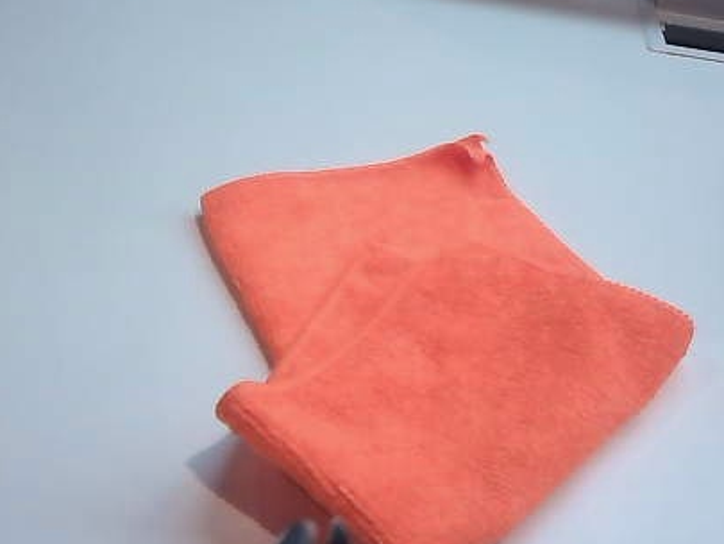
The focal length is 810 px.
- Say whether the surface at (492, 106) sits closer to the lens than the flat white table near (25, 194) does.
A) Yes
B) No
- B) No
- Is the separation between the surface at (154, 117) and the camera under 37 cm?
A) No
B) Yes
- A) No
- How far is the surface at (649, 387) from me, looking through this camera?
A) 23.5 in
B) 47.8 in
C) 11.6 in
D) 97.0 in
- C) 11.6 in
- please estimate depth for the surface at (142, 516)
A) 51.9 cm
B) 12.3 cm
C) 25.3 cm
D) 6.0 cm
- C) 25.3 cm
